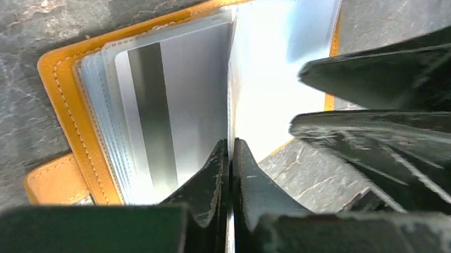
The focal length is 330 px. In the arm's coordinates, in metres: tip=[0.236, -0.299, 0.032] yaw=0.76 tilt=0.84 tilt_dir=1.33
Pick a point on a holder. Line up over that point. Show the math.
Holder: at (62, 82)
Going straight down, the gripper lands at: (201, 131)
Gap right in the image ≈ -0.056 m
Gap up in the image ≈ 0.042 m
Image right, in the arm's axes = (cos(yaw), sin(yaw)) = (cos(0.76), sin(0.76)) = (0.725, 0.689)
Image up, in the arm's axes = (-sin(yaw), cos(yaw)) = (-0.689, 0.725)
Move = gap right × image right + gap up × image up = -0.056 × (0.725, 0.689) + 0.042 × (-0.689, 0.725) = (-0.070, -0.008) m
New position = tip + move = (0.236, -0.299) + (-0.070, -0.008) = (0.166, -0.307) m
Distance to move = √((-0.070)² + (-0.008)²) = 0.070 m
Already lined up (within 0.02 m)? 0.070 ≥ 0.02, so no
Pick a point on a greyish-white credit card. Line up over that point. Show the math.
Greyish-white credit card: at (172, 113)
Going straight down, the gripper lands at: (201, 131)
Gap right in the image ≈ -0.015 m
Gap up in the image ≈ 0.016 m
Image right, in the arm's axes = (cos(yaw), sin(yaw)) = (cos(0.76), sin(0.76)) = (0.725, 0.689)
Image up, in the arm's axes = (-sin(yaw), cos(yaw)) = (-0.689, 0.725)
Move = gap right × image right + gap up × image up = -0.015 × (0.725, 0.689) + 0.016 × (-0.689, 0.725) = (-0.022, 0.001) m
New position = tip + move = (0.236, -0.299) + (-0.022, 0.001) = (0.214, -0.298) m
Distance to move = √((-0.022)² + 0.001²) = 0.022 m
Already lined up (within 0.02 m)? 0.022 ≥ 0.02, so no
